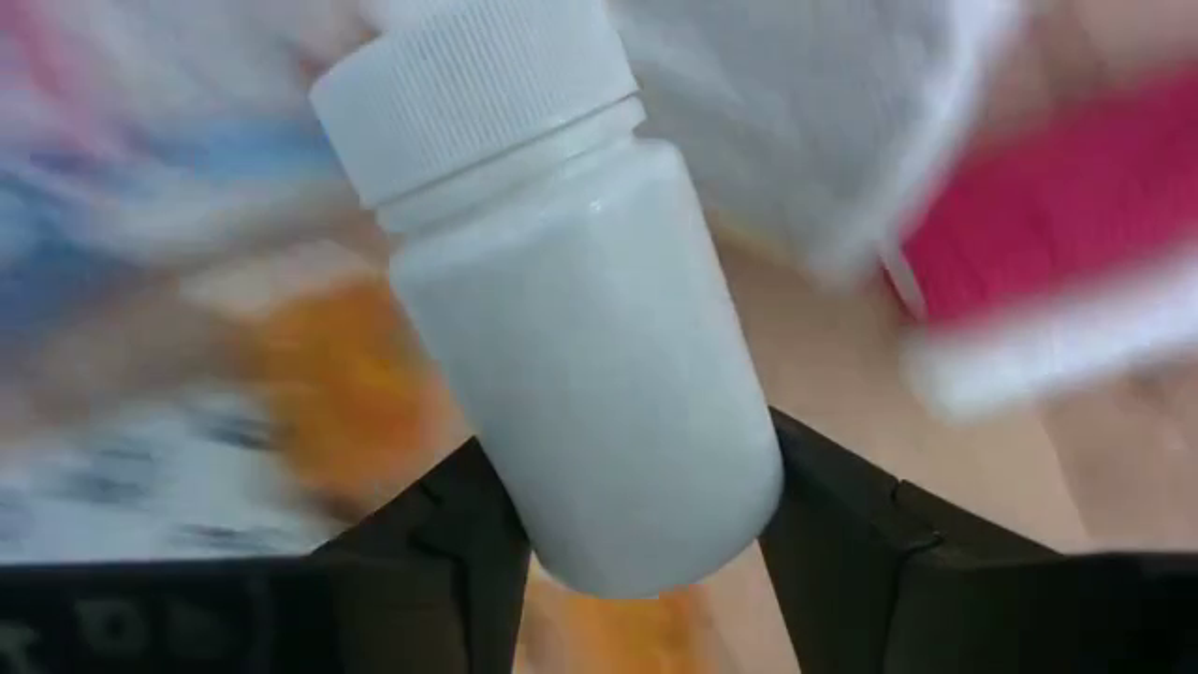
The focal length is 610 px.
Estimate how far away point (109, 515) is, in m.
0.19
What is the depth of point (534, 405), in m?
0.07
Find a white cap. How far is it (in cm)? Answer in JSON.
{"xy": [483, 72], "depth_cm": 6.2}
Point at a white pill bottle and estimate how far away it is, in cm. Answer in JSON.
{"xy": [558, 279], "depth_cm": 6.6}
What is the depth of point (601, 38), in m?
0.07
